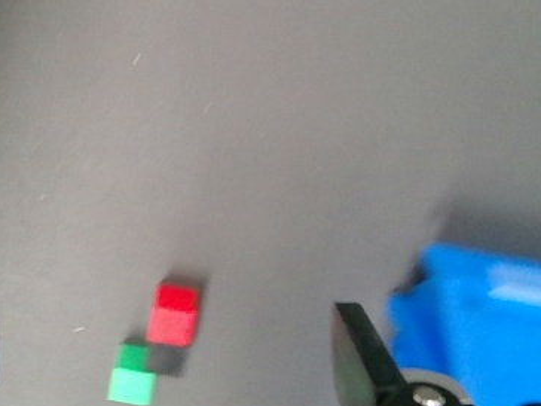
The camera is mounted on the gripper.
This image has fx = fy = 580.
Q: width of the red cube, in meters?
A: around 0.040 m
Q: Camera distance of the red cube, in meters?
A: around 0.493 m
